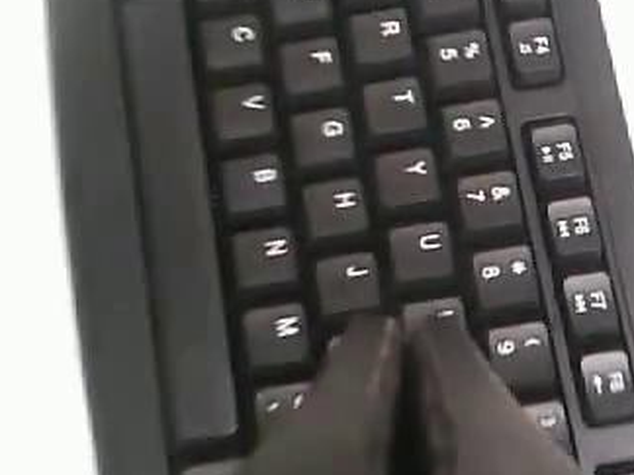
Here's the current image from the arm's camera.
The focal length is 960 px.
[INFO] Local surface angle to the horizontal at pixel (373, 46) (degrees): 2
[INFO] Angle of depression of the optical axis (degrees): 81
